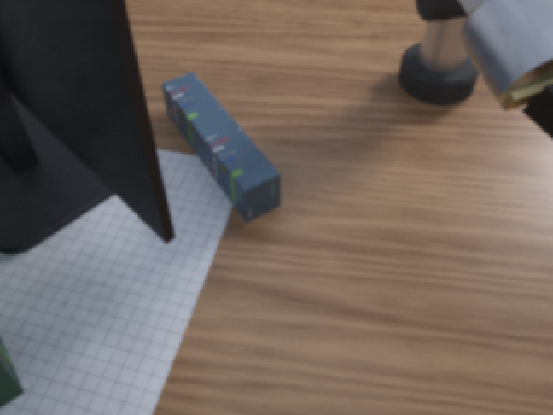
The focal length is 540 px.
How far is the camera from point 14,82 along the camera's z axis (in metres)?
0.432

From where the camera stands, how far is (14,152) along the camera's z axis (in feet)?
1.644

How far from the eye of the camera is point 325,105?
23.83 inches

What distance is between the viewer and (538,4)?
0.312 metres

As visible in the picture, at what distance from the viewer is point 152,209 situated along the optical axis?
0.344m

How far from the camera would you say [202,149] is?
52.6 cm

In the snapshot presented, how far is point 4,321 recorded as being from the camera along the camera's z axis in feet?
1.436

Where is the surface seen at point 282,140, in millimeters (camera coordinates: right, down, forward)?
(6, -73, 569)

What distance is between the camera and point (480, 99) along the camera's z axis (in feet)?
2.006

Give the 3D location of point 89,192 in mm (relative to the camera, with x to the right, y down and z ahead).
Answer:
(-180, -16, 509)

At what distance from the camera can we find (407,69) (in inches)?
23.45

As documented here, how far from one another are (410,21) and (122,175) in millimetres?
515

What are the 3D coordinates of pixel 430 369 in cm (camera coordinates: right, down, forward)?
(11.2, 11.5, 42.1)
